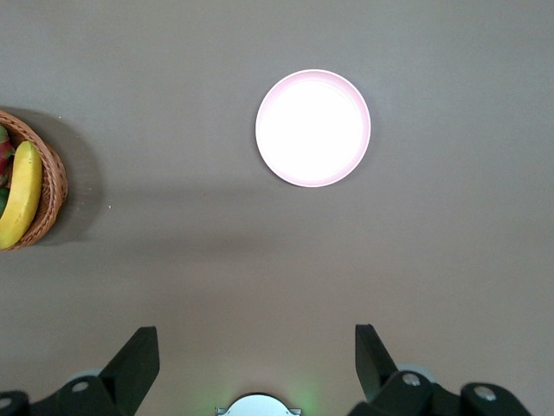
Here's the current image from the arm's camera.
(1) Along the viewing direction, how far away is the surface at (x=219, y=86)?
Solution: 577 millimetres
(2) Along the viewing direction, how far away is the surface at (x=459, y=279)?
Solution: 648 millimetres
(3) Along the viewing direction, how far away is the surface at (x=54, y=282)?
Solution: 659 millimetres
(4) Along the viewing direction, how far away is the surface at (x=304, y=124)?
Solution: 579 millimetres
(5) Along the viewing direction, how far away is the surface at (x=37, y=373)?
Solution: 705 millimetres
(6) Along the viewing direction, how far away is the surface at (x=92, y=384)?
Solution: 105 millimetres
